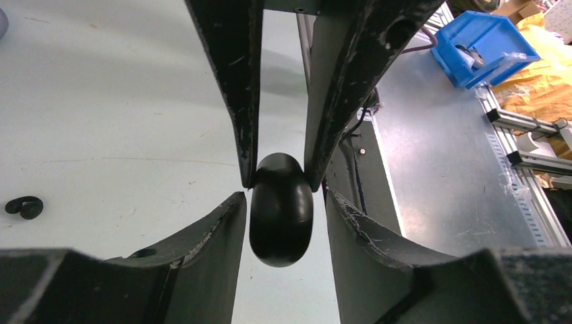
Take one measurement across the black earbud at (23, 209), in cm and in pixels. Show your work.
True size ~ 2.2 cm
Edge pixels: (23, 196), (23, 218)
Size in pixels = 218 - 196 = 22 px
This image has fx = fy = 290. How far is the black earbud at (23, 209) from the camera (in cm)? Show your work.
Depth = focal length * true size / size in pixels = 290 * 2.2 / 22 = 29.0 cm
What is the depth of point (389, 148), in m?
0.521
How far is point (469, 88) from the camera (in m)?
0.730
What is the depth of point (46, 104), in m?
0.331
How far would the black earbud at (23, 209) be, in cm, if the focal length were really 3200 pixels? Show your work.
Depth = focal length * true size / size in pixels = 3200 * 2.2 / 22 = 320.0 cm
